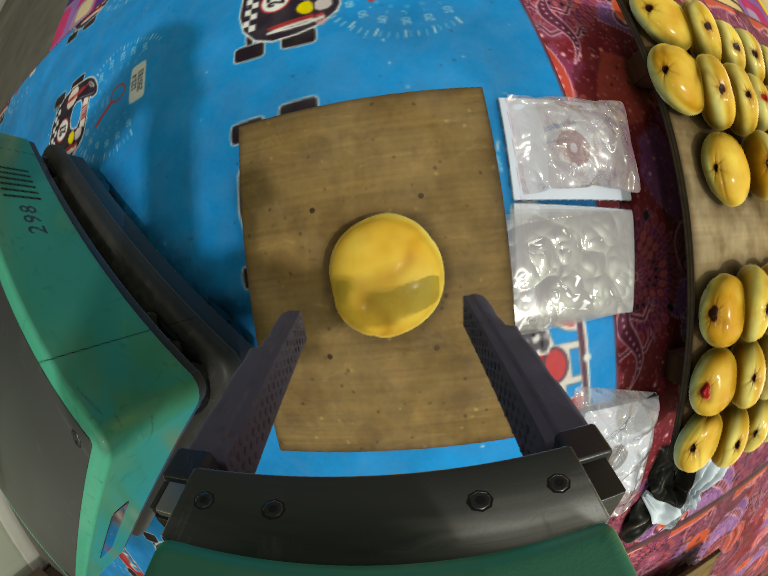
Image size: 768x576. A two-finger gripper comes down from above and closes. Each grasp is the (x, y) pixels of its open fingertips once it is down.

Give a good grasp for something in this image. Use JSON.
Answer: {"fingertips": [[355, 217], [420, 330]]}

